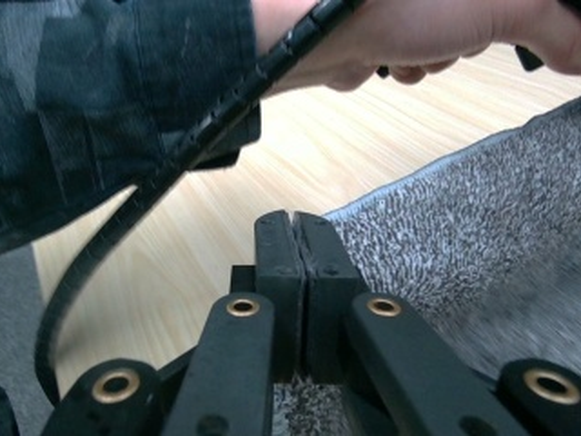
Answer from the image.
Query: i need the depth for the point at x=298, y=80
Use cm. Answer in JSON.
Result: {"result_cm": 16.7}
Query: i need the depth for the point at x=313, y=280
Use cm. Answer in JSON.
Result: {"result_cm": 7.7}
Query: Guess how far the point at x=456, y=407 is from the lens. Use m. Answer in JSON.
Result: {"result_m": 0.051}
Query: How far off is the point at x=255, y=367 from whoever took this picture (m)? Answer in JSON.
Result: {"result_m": 0.056}
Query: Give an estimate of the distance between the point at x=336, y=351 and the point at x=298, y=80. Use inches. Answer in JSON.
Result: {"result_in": 4.8}
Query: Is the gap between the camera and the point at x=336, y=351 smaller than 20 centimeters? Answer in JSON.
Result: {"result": true}
